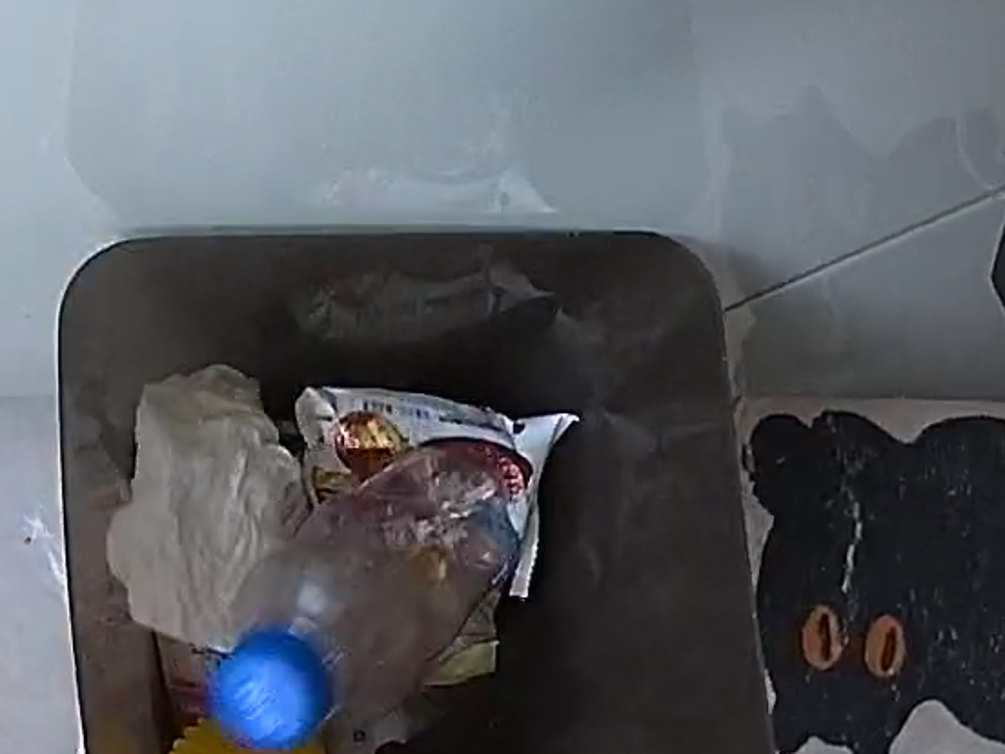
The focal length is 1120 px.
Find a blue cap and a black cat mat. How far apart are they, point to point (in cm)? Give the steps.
Blue cap: at (272, 689), depth ~ 29.1 cm
Black cat mat: at (973, 580), depth ~ 83.4 cm
Offset across the image ~ 43.7 cm
Depth offset = 83.4 - 29.1 = 54.3 cm
Distance = sqrt(offset across the image**2 + depth offset**2) = sqrt(43.7**2 + 54.3**2) = 69.7 cm
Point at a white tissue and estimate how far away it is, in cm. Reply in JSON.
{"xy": [208, 498], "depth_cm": 33.3}
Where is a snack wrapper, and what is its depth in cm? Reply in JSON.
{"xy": [436, 425], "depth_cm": 38.9}
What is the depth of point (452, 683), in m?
0.48
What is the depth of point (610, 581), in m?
0.40
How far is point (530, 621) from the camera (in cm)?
46.0
